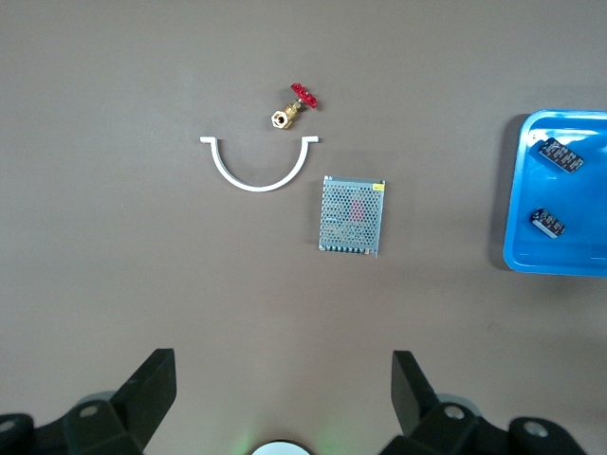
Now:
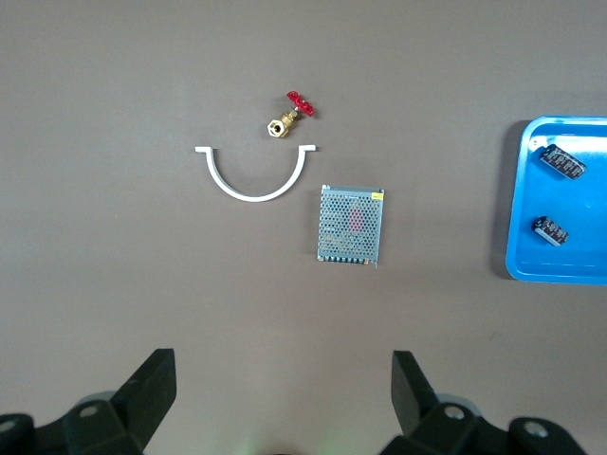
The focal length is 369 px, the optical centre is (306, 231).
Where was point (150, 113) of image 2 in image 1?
[156, 103]
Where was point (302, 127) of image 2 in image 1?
[305, 119]
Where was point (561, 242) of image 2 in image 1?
[558, 234]
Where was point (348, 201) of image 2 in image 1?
[350, 192]
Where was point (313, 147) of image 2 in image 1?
[316, 138]
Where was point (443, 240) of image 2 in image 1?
[442, 231]
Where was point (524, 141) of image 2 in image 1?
[524, 135]
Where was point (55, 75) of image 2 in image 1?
[62, 65]
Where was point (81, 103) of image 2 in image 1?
[87, 93]
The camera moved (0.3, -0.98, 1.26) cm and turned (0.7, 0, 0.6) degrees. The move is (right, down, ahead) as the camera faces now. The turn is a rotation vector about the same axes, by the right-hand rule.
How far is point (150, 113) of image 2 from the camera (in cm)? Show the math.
In image 1: (156, 103)
Lens distortion: small
Corrected for the turn = (156, 103) rotated by (-0.7, 0, -0.6) degrees = (155, 110)
Shift in x = 155 − 150 = 5 px, too small to triangulate
Depth ≈ 62.0 cm
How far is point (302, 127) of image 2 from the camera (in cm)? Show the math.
In image 1: (305, 119)
Lens distortion: small
Corrected for the turn = (305, 119) rotated by (-0.7, 0, -0.6) degrees = (304, 124)
Shift in y = 124 − 127 = -3 px, too small to triangulate
Depth ≈ 60.9 cm
